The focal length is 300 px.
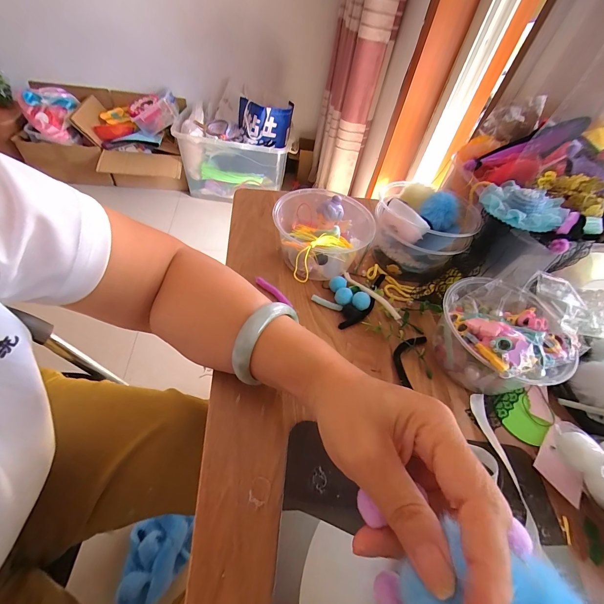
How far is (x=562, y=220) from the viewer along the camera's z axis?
28.1cm

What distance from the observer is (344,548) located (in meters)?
0.197

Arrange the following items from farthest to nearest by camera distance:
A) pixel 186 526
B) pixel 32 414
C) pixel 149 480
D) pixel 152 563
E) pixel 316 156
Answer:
pixel 316 156, pixel 186 526, pixel 152 563, pixel 149 480, pixel 32 414

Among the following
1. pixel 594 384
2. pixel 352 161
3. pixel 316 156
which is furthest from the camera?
pixel 316 156

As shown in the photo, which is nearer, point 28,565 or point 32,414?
point 32,414

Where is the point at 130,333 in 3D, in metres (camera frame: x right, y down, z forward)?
(-0.601, 0.109, 1.034)

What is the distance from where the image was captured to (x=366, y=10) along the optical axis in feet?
2.735

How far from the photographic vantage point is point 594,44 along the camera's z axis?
0.318 meters

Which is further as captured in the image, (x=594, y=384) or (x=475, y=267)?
(x=475, y=267)

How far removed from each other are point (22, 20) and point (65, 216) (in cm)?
192.4

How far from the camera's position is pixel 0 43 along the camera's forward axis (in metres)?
1.284

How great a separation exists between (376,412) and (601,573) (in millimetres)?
222

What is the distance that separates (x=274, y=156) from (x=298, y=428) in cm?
135.5

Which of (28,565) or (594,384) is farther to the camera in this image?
(28,565)

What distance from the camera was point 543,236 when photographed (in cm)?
28.7

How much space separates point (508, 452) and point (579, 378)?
0.352ft

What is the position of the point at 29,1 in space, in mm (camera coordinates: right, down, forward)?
(-1177, -1300, 1276)

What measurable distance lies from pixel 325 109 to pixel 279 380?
1491mm

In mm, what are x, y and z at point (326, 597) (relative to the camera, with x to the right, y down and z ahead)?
(15, 181, 181)

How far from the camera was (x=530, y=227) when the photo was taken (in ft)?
0.934

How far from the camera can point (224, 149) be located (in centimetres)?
134.8

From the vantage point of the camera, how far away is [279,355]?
208 millimetres

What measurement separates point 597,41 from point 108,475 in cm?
70.3
